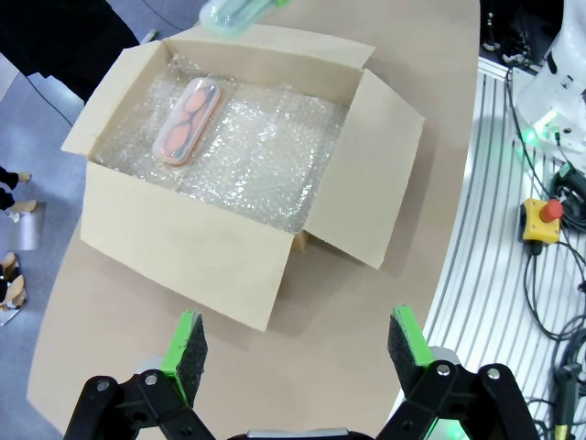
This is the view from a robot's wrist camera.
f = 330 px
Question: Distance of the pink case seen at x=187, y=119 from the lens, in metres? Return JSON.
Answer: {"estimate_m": 0.508}

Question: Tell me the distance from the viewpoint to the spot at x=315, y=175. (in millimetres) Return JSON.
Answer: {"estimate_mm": 474}

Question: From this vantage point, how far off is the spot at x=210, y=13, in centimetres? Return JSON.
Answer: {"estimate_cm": 32.7}

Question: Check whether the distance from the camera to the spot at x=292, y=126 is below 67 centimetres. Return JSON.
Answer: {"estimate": true}

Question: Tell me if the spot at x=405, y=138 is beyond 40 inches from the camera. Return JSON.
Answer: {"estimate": false}

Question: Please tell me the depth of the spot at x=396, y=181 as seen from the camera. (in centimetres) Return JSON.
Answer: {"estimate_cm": 41.7}

